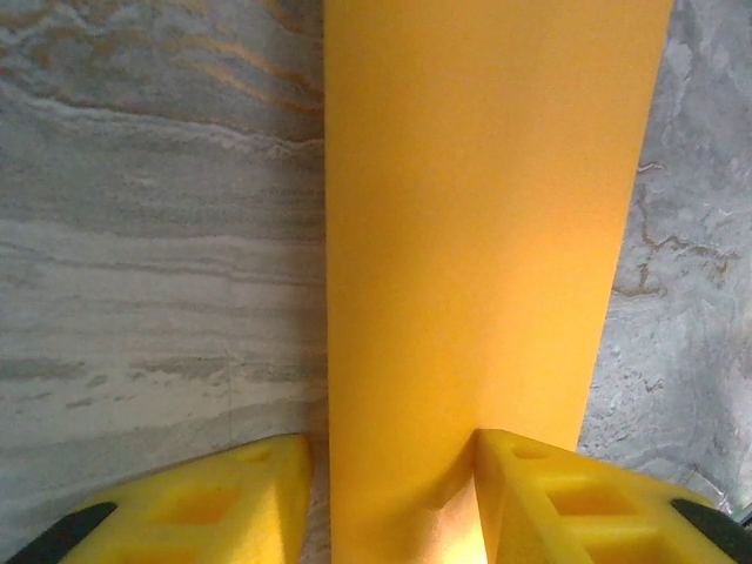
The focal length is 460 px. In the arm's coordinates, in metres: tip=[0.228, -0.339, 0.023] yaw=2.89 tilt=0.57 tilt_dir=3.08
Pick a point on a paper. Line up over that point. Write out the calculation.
Paper: pixel (482, 235)
Spot straight below the gripper: (388, 456)
Error right in the image ≈ 0.019 m
Error up in the image ≈ 0.044 m
Image right, in the arm's axes = (cos(yaw), sin(yaw)) = (cos(2.89), sin(2.89)) = (-0.969, 0.249)
Image up, in the arm's axes = (-sin(yaw), cos(yaw)) = (-0.249, -0.969)
Move = error right × image right + error up × image up = 0.019 × (-0.969, 0.249) + 0.044 × (-0.249, -0.969) = (-0.029, -0.038) m
Goal = tip + move = (0.228, -0.339) + (-0.029, -0.038) = (0.199, -0.377) m
Distance to move = √((-0.029)² + (-0.038)²) = 0.048 m
Lined up before the move (within 0.02 m)? 0.048 ≥ 0.02, so no
